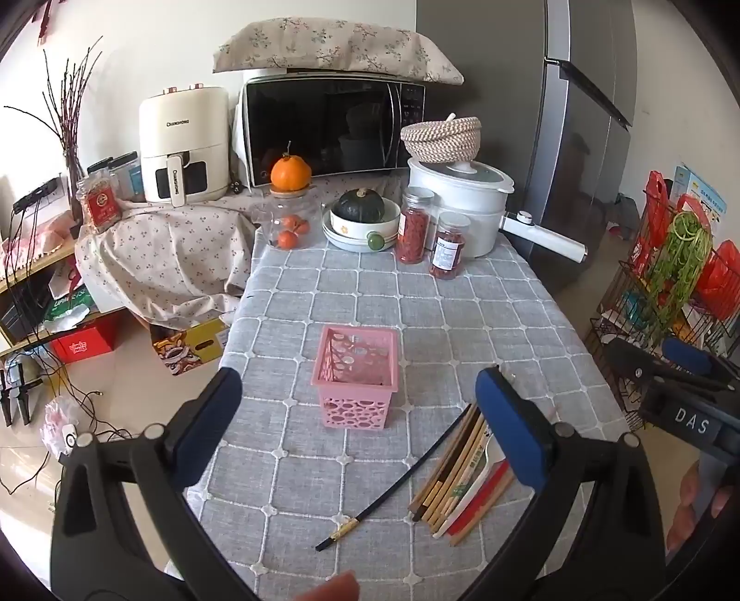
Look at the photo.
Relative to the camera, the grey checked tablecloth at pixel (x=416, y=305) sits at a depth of 0.471 m.
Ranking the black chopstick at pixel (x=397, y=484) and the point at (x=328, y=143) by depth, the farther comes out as the point at (x=328, y=143).
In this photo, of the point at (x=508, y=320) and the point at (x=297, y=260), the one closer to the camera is the point at (x=508, y=320).
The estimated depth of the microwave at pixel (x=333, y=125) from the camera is 0.574 m.
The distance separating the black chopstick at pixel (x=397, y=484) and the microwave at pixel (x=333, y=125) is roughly 0.675 m.
